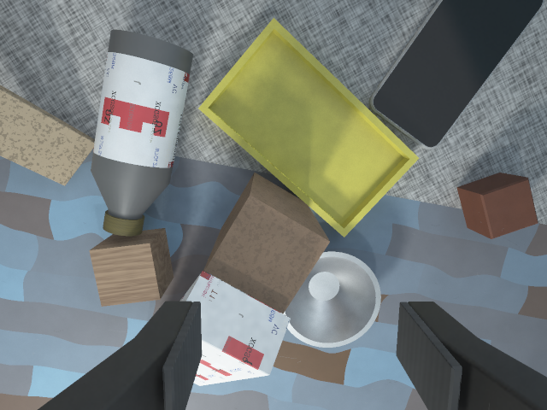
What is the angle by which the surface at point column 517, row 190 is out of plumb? 90°
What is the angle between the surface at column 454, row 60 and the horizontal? 0°
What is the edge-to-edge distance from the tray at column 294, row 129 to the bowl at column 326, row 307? 0.015 m
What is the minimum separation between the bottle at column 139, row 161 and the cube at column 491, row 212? 0.242 m
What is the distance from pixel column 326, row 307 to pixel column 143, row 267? 0.167 m
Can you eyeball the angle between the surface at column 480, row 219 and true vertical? 0°
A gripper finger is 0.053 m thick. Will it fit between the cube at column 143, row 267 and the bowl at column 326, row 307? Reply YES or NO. YES
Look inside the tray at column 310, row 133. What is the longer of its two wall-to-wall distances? 0.150 m
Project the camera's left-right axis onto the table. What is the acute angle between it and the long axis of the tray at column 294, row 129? 42°
